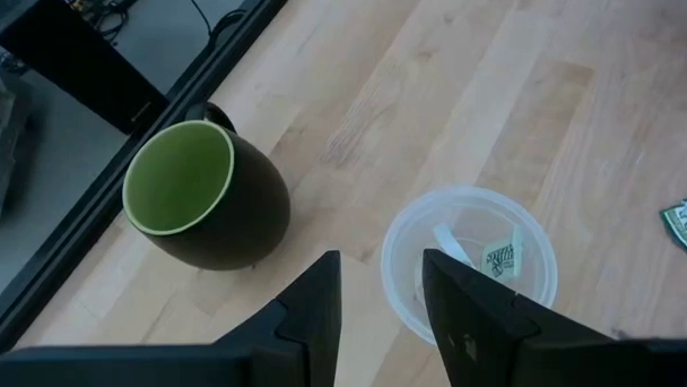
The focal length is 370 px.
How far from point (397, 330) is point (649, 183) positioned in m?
0.22

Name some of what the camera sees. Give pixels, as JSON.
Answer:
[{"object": "mug", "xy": [207, 194]}]

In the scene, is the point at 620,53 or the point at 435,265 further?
the point at 620,53

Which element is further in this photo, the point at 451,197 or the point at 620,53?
the point at 620,53

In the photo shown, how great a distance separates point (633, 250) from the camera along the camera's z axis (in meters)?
0.26

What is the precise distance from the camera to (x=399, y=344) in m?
0.26

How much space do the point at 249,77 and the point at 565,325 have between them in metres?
0.41

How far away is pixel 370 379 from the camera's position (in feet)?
0.85

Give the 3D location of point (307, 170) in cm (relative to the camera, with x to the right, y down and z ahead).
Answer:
(-3.4, -2.2, 34.7)

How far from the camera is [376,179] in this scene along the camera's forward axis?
12.87 inches

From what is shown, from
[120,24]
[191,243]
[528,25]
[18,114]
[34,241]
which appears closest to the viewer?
[191,243]

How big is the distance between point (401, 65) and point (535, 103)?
134 mm

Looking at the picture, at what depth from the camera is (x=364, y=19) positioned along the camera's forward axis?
41.7cm

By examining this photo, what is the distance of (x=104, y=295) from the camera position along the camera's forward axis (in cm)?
33.9

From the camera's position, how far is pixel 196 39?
1.94 metres

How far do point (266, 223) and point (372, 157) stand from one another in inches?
4.80

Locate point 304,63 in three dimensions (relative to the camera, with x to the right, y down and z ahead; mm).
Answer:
(-43, -144, 408)

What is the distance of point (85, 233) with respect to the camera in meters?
0.35
